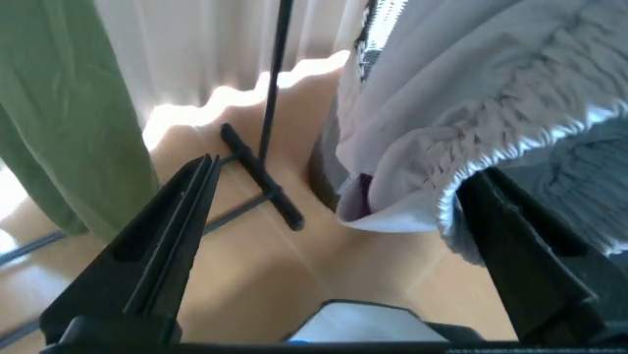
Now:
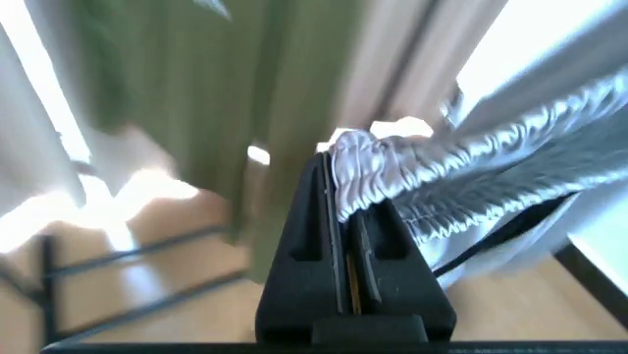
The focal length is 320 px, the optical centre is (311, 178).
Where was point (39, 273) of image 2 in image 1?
out of view
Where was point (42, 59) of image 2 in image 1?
out of view
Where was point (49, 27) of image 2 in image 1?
out of view
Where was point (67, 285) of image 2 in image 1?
out of view
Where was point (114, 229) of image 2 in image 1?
out of view
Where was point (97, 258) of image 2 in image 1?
out of view
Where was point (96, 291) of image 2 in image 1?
out of view
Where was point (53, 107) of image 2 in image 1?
out of view
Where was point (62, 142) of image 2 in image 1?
out of view
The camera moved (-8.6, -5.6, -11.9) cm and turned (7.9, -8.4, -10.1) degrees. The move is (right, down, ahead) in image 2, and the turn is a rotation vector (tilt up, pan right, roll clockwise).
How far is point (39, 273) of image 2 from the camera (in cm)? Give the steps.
In image 1: out of view, so can't triangulate
Depth by eye: about 74.3 cm
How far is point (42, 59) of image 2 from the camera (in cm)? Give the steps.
In image 1: out of view, so can't triangulate
Depth by eye: about 49.6 cm
